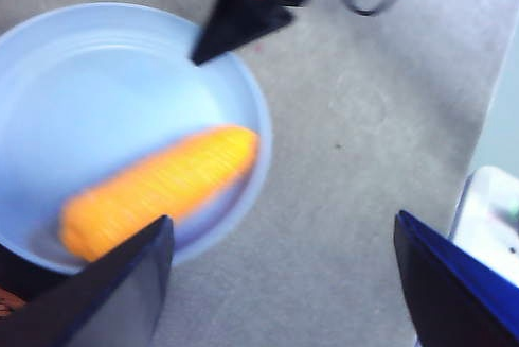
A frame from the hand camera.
(1) Which way should a virtual pan shift the view, left or right, so that the long orange-yellow bumpy toy corn drifts toward the edge?
1: right 2: left
Solution: 1
(2) Splitting the image down the middle, would the left piece hold more or less of the long orange-yellow bumpy toy corn than the right piece?
1: less 2: more
Solution: 2
